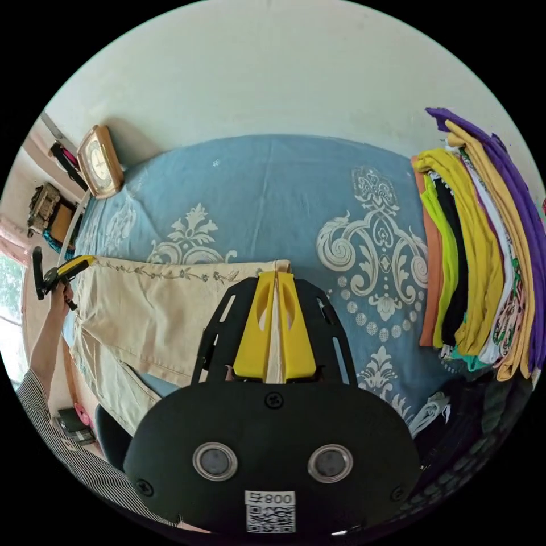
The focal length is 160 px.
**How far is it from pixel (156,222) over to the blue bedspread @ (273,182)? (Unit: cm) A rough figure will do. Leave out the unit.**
32

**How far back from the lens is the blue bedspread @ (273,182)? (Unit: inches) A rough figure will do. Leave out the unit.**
12

